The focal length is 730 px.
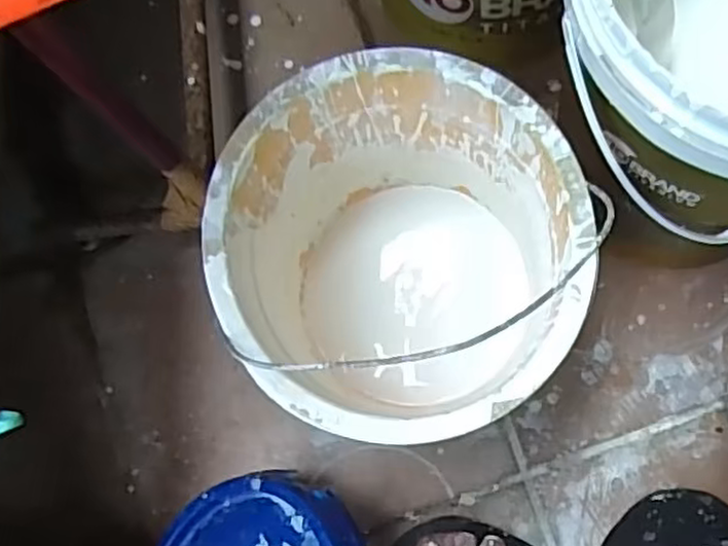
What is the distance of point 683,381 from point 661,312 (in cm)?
7.9

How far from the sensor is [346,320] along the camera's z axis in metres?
0.756

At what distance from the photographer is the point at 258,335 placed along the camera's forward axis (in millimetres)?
562

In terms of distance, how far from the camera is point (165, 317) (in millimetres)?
847

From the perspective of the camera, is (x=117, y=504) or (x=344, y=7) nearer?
(x=117, y=504)

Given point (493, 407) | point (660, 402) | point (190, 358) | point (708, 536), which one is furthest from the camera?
point (190, 358)

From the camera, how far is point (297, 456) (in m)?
0.773

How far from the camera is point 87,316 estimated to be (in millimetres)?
847

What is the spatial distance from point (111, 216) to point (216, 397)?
0.766ft

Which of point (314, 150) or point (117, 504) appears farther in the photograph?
point (117, 504)

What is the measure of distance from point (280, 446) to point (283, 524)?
0.136m

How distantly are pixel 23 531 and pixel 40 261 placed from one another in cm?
27.6

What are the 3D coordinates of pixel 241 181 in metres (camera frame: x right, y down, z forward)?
(-0.092, -0.068, 0.594)

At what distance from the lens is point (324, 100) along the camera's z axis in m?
0.610

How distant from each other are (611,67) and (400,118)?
0.701ft

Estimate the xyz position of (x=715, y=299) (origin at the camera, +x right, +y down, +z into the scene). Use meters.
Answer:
(0.381, 0.028, 0.750)

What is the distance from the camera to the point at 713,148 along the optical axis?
18.19 inches

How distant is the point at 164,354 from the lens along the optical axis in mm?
839

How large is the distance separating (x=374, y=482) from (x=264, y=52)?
0.507m

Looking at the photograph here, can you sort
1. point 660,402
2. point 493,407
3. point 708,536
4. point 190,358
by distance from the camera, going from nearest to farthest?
point 493,407
point 708,536
point 660,402
point 190,358

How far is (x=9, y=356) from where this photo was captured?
0.776 metres

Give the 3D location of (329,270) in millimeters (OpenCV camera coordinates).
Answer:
(-32, 0, 751)

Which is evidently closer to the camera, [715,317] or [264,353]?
[264,353]
